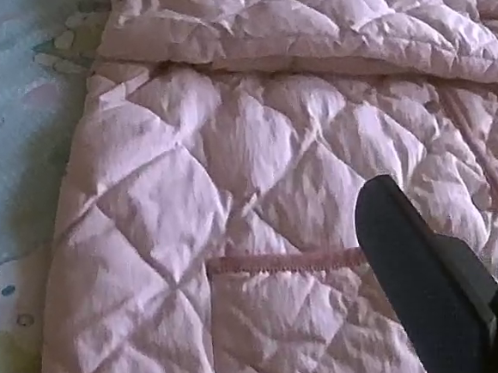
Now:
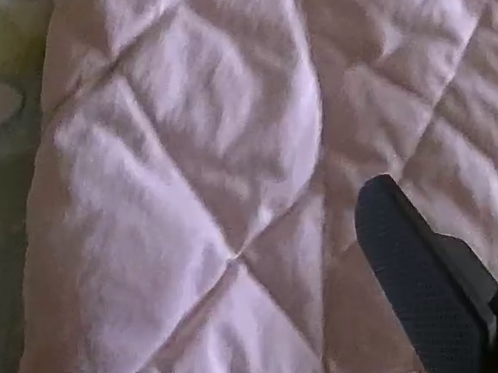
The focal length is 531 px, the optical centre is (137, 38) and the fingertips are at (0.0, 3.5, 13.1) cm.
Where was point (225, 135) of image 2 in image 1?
out of view
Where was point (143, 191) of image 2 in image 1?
out of view
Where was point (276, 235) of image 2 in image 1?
out of view
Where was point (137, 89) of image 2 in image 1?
out of view
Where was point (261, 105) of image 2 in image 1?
out of view
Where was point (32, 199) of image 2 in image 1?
out of view
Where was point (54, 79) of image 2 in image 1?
out of view
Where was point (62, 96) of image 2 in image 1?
out of view
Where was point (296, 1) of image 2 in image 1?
[205, 328]
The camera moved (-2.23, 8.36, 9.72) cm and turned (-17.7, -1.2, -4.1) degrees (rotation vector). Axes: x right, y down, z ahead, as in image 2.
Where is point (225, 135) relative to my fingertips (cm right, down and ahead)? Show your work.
Same point in image 1: out of view, so can't triangulate
Depth by eye ≈ 14.8 cm
Right of the camera = (x - centre x) × depth / focal length = (225 - 137) × 14.8 / 531 = 2.5 cm
Down from the camera = (y - centre y) × depth / focal length = (135 - 38) × 14.8 / 531 = 2.7 cm
Offset = (right, down, depth) - fingertips = (2.5, 2.7, 14.8) - (0.0, 3.5, 13.1) = (2.5, -0.8, 1.7) cm
Would closing now pinch that exact spot? no
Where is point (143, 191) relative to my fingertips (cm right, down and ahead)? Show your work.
Same point in image 1: out of view, so can't triangulate
Depth by eye ≈ 13.6 cm
Right of the camera = (x - centre x) × depth / focal length = (143 - 137) × 13.6 / 531 = 0.2 cm
Down from the camera = (y - centre y) × depth / focal length = (191 - 38) × 13.6 / 531 = 3.9 cm
Offset = (right, down, depth) - fingertips = (0.2, 3.9, 13.6) - (0.0, 3.5, 13.1) = (0.2, 0.4, 0.5) cm
Would closing now pinch that exact spot? yes
